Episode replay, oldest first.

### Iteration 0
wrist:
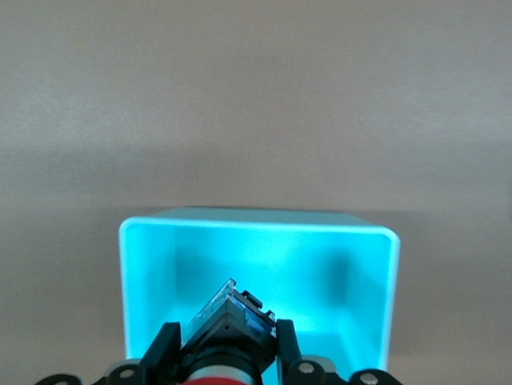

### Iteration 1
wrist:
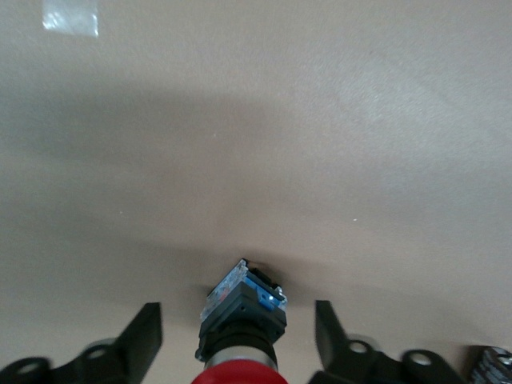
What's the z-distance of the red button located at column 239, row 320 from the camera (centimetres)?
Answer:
14.1
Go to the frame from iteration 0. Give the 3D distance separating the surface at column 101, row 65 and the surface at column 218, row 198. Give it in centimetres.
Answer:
12.2
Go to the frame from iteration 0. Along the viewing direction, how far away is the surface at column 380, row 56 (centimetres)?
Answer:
23.2
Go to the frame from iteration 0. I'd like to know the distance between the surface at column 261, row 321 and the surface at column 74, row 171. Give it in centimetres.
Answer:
18.2
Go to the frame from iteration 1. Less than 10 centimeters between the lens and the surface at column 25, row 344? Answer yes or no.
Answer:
No
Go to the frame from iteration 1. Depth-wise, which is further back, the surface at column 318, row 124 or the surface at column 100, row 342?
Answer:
surface at column 100, row 342
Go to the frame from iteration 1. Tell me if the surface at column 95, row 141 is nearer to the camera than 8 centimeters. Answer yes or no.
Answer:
No
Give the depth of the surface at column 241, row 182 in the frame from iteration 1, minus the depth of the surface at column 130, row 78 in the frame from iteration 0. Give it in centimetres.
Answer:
-7.9
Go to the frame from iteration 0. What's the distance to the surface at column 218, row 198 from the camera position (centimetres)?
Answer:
25.1
